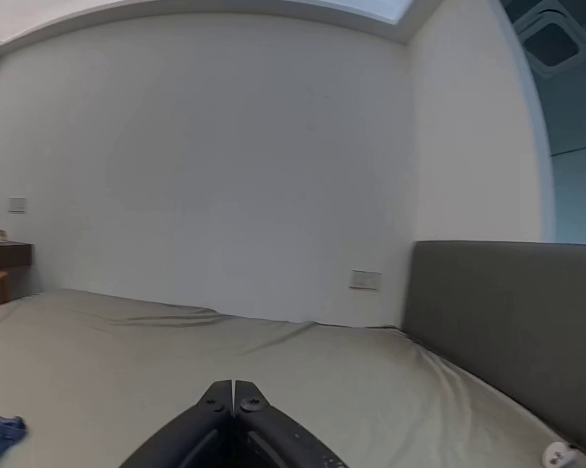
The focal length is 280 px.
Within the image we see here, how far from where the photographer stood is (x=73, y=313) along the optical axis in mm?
881

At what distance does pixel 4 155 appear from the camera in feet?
3.766

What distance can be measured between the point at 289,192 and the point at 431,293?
2.856 feet

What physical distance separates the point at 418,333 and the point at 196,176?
1393 millimetres

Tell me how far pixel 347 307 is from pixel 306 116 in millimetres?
1061

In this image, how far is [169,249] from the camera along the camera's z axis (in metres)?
1.329

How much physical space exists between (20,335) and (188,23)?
1.921 meters

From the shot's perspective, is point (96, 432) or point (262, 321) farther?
point (262, 321)

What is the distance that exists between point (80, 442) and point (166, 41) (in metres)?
1.970

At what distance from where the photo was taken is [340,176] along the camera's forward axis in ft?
4.864

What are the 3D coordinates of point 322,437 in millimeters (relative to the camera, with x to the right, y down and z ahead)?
(83, 422, 479)

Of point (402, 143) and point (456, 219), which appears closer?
point (456, 219)

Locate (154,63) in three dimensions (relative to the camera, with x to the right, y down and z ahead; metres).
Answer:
(-0.772, -1.071, 1.343)

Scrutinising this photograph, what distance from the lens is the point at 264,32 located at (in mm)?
1460

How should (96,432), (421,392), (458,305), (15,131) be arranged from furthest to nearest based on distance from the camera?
(15,131) > (458,305) > (421,392) > (96,432)

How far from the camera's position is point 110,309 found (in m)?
1.047

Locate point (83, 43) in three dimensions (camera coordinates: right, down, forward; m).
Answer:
(-1.349, -1.412, 1.259)

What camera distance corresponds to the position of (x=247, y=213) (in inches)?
55.04

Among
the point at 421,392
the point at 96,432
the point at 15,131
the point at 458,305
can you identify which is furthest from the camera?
the point at 15,131

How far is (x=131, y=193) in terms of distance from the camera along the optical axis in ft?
4.280

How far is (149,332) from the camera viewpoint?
90.2 centimetres

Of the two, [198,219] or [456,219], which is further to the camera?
[198,219]

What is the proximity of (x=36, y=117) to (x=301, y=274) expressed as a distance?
200.6 cm
